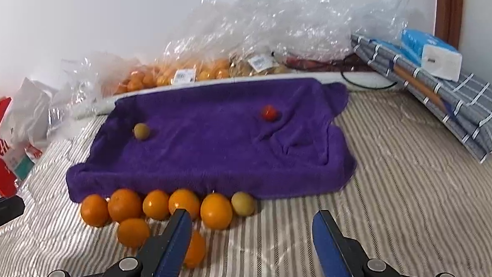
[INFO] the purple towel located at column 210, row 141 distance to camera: 355 mm.
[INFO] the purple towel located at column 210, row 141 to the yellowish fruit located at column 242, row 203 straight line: 133 mm.
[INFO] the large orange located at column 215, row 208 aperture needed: 32 mm.
